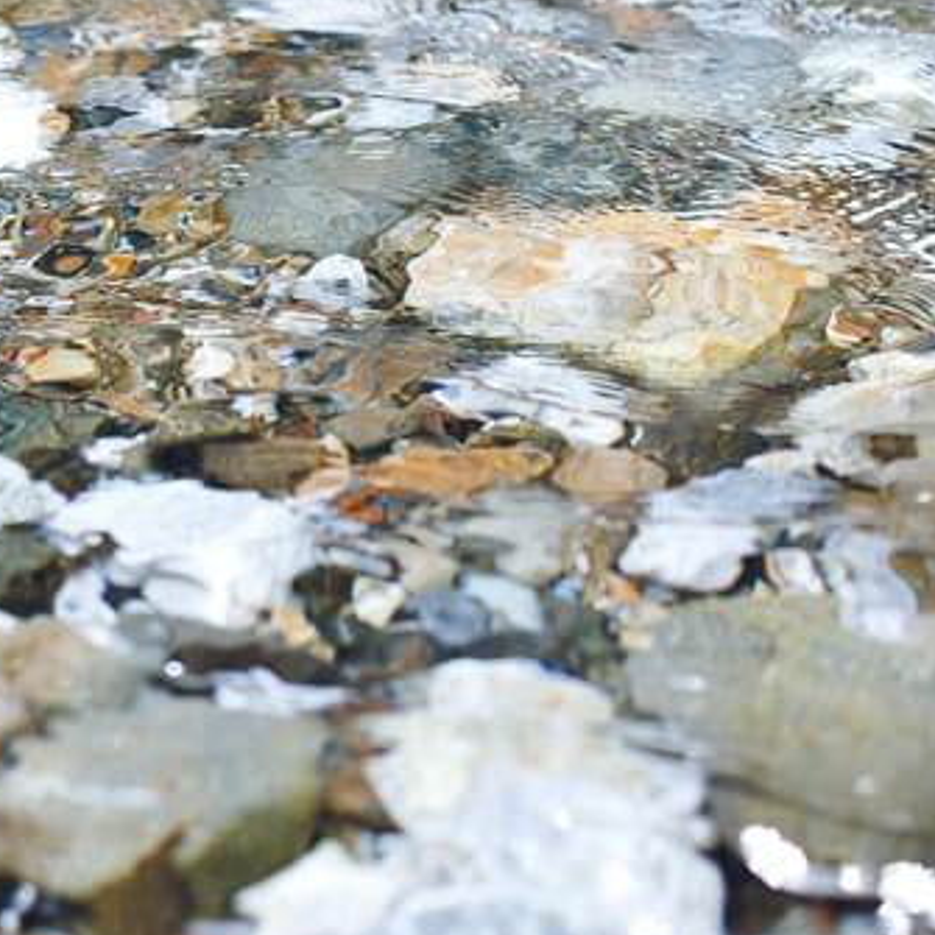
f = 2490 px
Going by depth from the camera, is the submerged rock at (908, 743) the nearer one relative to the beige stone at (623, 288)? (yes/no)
Yes.
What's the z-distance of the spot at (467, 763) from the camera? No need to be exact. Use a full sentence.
The camera is separated from the spot at (467, 763) by 64 centimetres.
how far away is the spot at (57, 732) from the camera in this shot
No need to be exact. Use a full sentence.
The spot at (57, 732) lies at roughly 65 centimetres from the camera.
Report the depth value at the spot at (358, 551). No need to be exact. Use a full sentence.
The z-distance from the camera to the spot at (358, 551) is 71 centimetres.
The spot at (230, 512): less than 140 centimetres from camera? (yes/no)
Yes.
